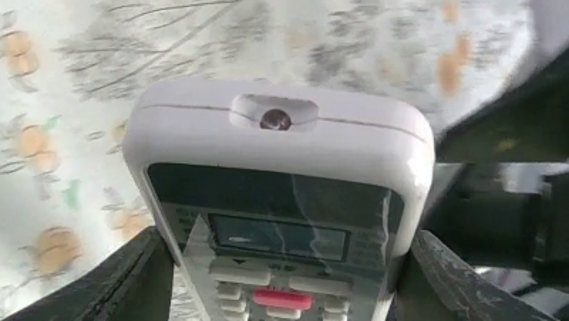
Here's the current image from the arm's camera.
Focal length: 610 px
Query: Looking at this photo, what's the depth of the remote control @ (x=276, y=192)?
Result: 10.8 centimeters
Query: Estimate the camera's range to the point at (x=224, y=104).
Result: 10.4 centimeters
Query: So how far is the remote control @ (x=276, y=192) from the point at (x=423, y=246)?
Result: 3.6 centimeters
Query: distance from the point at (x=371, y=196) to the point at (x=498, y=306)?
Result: 2.7 centimeters
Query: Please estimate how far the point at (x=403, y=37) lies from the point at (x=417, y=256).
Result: 36.0 centimeters
